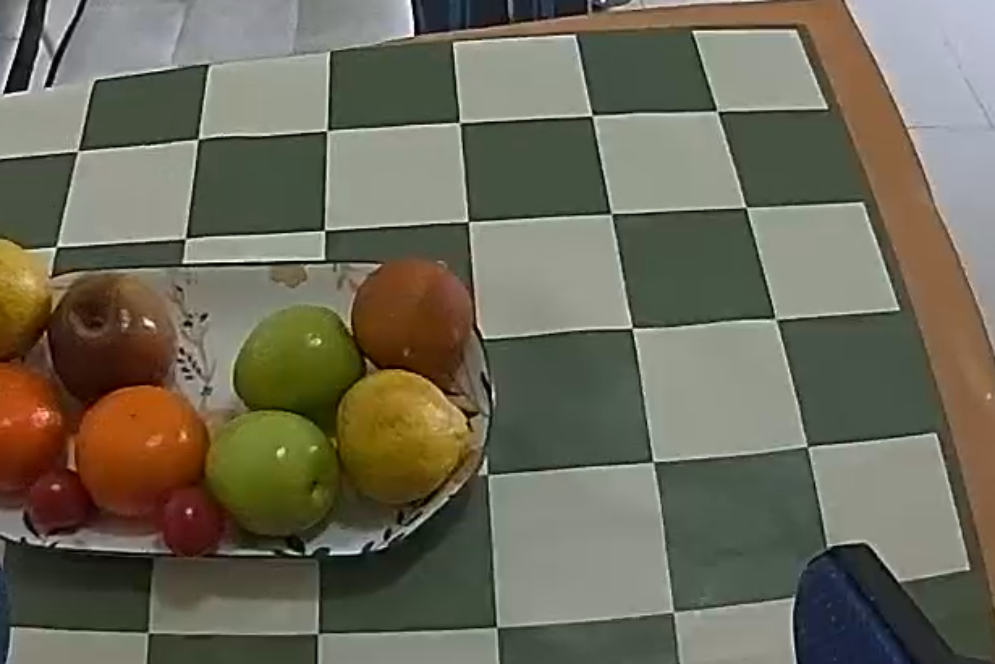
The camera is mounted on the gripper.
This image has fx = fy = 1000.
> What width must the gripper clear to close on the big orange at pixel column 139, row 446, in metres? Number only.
0.060
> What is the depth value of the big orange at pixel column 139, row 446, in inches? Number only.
16.6
